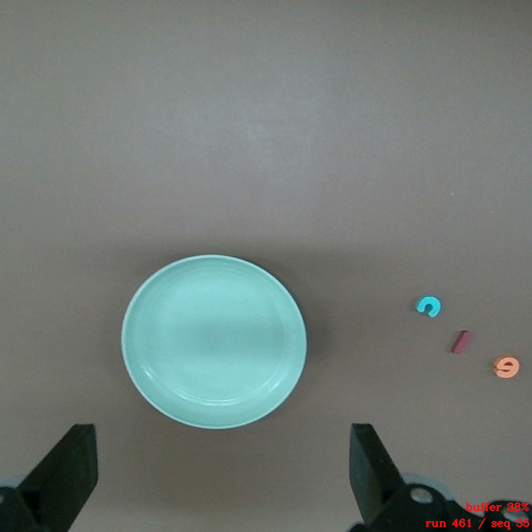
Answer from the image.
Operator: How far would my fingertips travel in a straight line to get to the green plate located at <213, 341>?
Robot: 320 mm
